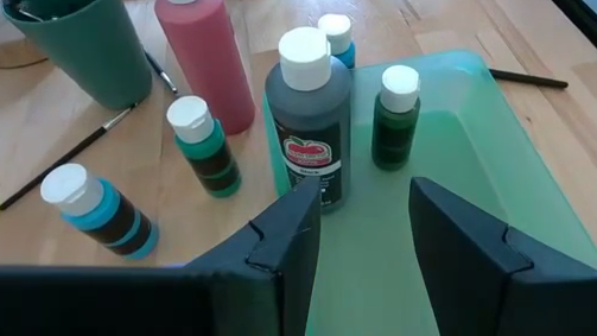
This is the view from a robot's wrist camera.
<question>If the camera were pointing due north, would the dark grey bottle at pixel column 307, row 84 be west or east of the tall salmon-pink bottle at pixel column 191, row 14?</question>
<answer>East.</answer>
<question>If a divider were set up midway between the tall salmon-pink bottle at pixel column 191, row 14 and the dark grey bottle at pixel column 307, row 84, which compartment would the dark grey bottle at pixel column 307, row 84 end up in, from the camera's view: left or right?</question>
<answer>Right.</answer>
<question>Reading the image line by line, starting at the top like a page of text, which of the green bottle at pixel column 398, row 100 or the tall salmon-pink bottle at pixel column 191, row 14 comes earlier?</question>
<answer>The tall salmon-pink bottle.</answer>
<question>If the photo were rotated a quarter turn clockwise, would the small blue bottle at pixel column 96, row 209 end up nearer the top or bottom?</question>
<answer>Top.</answer>
<question>Suppose the left side of the image were blacked out. Would the green bottle at pixel column 398, row 100 be hidden?</question>
<answer>No.</answer>
<question>Which way, left or right in the image, would the small blue bottle at pixel column 96, row 209 be shoved if the green bottle at pixel column 398, row 100 were pushed straight into it?</question>
<answer>Left.</answer>
